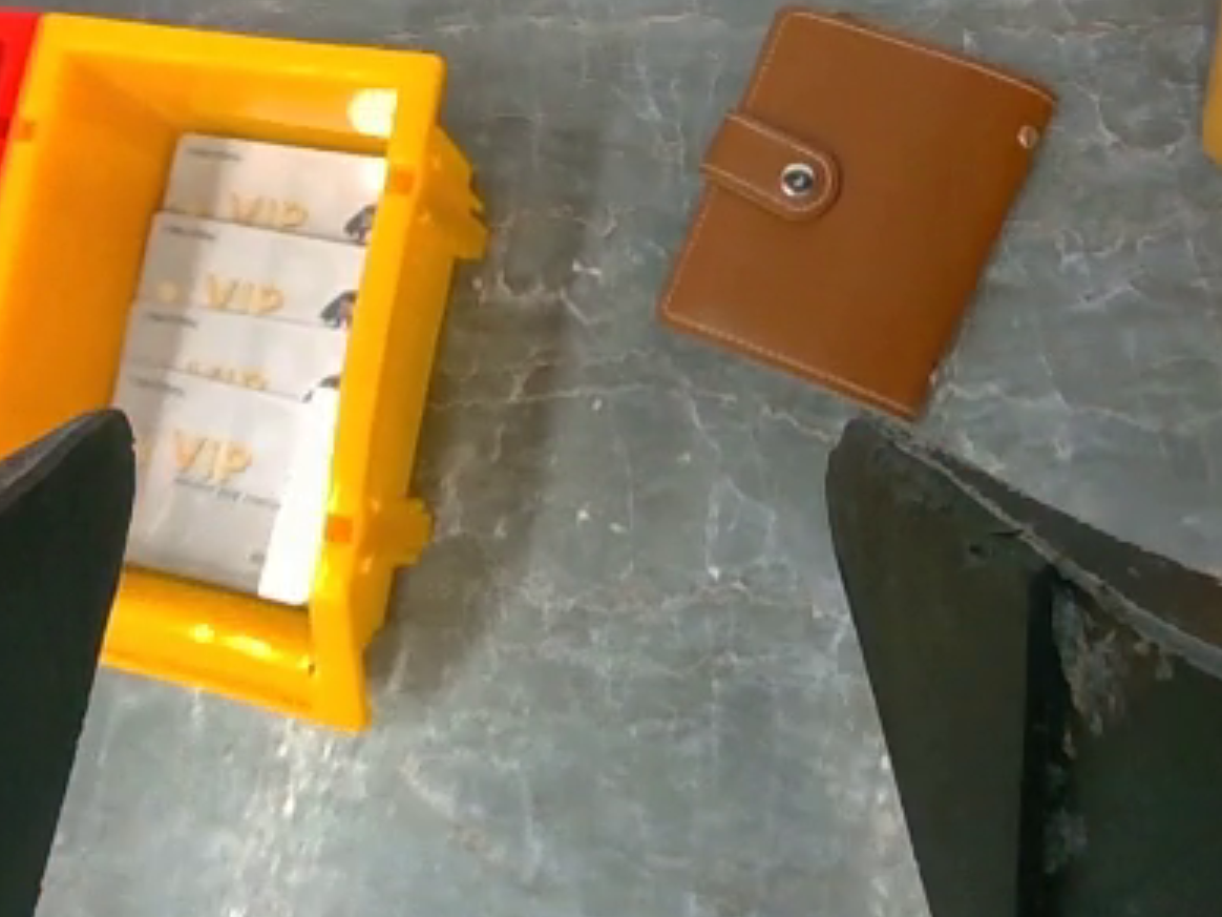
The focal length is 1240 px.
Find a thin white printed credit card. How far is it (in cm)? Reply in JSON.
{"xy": [278, 187], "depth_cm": 39.2}
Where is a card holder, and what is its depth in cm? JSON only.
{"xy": [864, 171], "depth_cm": 35.0}
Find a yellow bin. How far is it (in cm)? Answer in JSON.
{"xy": [114, 86], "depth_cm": 36.4}
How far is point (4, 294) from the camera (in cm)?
33.4
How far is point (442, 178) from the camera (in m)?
0.33
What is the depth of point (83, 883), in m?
0.38
